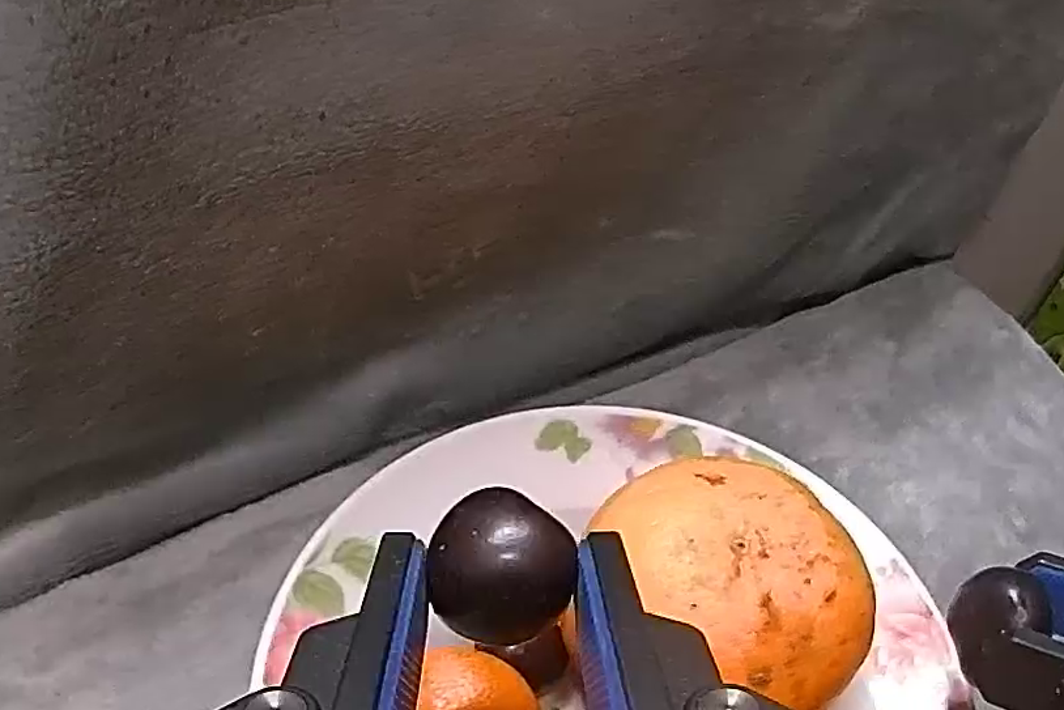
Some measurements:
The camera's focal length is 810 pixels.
**Question:** Is the dark plum located at (498, 552) narrow enough for the fingers, given they open to 0.01 meters?
**Answer:** no

**Question:** In this photo, with respect to the grey blanket-covered sofa seat located at (11, 151), does the dark plum located at (498, 552) appear left or right?
**Answer:** right

**Question:** Which vertical direction in the frame gets the grey blanket-covered sofa seat located at (11, 151) over to the dark plum located at (498, 552)?
**Answer:** down

